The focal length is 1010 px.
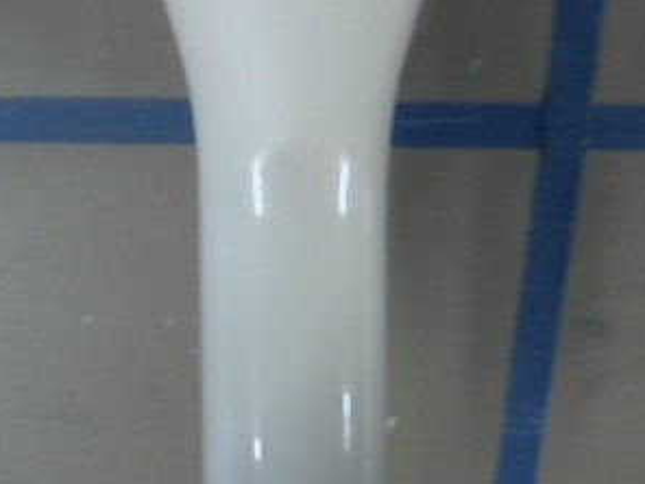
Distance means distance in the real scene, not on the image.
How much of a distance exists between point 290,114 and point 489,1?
113mm

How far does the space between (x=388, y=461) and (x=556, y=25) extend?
10.7cm

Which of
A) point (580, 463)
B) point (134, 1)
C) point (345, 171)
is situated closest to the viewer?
point (345, 171)

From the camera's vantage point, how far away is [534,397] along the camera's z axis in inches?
9.56

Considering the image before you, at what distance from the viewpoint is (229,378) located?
0.374ft

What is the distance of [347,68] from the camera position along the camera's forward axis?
0.109 m

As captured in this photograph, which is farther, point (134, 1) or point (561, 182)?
point (561, 182)

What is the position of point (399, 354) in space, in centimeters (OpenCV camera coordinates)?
(1.8, 2.6, 23.6)

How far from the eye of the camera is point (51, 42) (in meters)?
0.204

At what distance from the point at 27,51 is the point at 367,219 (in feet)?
0.384

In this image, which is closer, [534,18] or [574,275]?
[534,18]

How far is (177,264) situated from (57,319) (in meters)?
0.031

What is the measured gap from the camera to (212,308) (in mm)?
116

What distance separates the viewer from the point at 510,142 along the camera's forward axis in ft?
0.720

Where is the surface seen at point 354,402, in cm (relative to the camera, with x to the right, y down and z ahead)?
(0.3, 1.8, 11.4)

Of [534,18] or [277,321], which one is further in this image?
[534,18]

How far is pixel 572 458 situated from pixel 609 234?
57mm

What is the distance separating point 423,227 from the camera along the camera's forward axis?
22.5cm

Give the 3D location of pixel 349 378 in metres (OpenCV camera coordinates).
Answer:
(0.003, 0.015, 0.113)

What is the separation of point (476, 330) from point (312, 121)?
0.445ft

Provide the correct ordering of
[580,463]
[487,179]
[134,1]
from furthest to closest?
[580,463], [487,179], [134,1]

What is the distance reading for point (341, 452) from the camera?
0.114 meters

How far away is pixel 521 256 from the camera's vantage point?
230 mm
